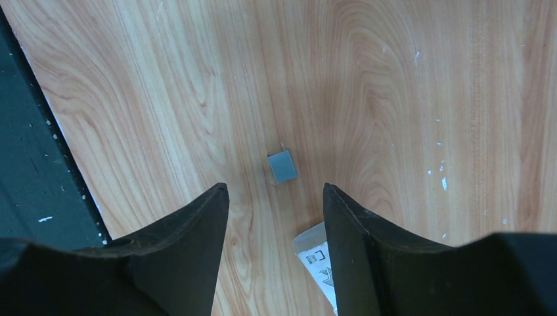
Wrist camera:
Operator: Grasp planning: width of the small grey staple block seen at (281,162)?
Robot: 1.2cm.
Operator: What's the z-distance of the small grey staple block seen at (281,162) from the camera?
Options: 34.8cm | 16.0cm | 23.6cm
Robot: 16.0cm
